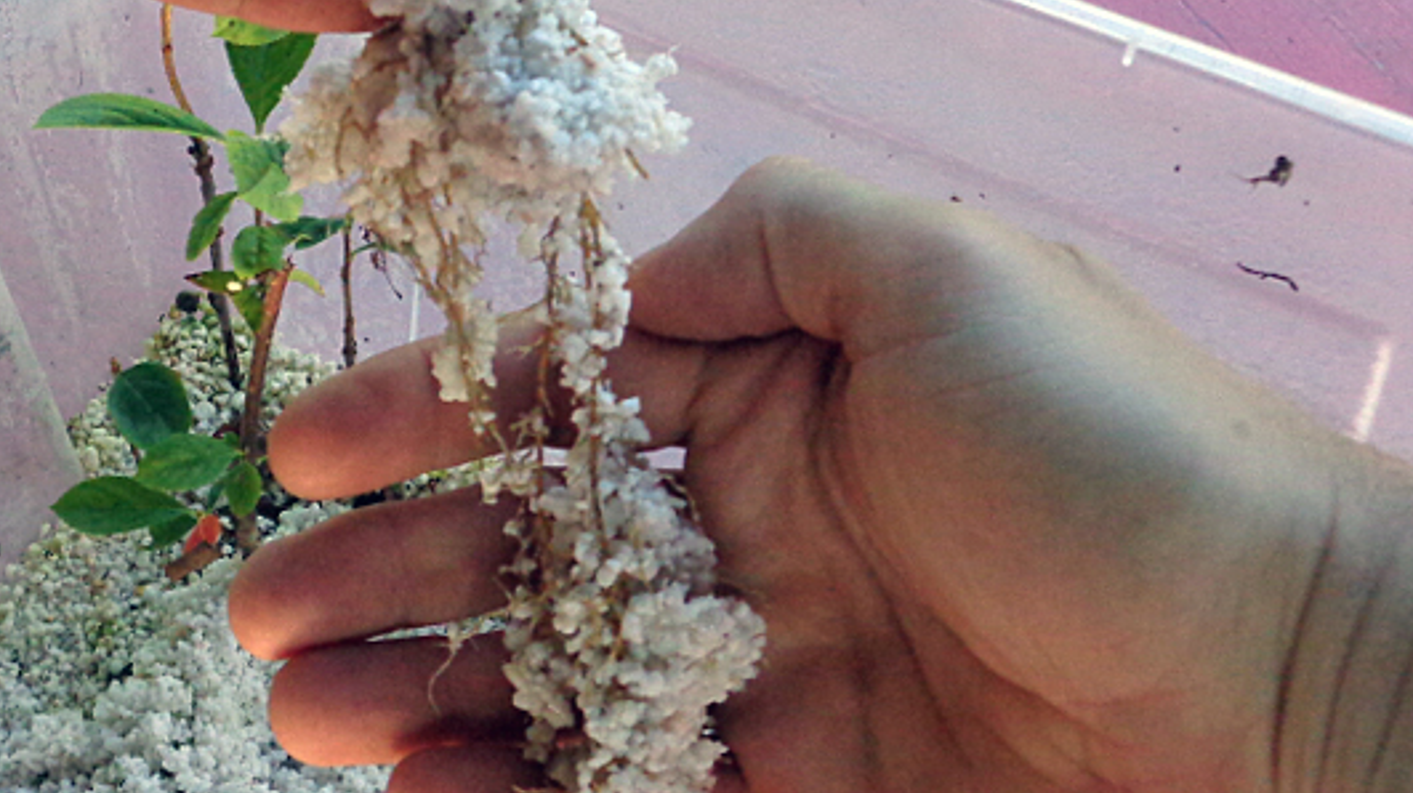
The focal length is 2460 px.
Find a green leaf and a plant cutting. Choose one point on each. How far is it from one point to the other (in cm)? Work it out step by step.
Green leaf: pixel (126, 115), depth: about 44.9 cm
Plant cutting: pixel (594, 520), depth: about 42.3 cm
Gap in the image plane: about 11.1 cm
Depth gap = 44.9 - 42.3 = 2.6 cm
Straight-line distance = sqrt(gap in the image plane^2 + depth gap^2) = sqrt(11.1^2 + 2.6^2) = 11.4 cm
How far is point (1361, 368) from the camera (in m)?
0.53
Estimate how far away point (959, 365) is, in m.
0.41
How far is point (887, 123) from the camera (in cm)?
54.8
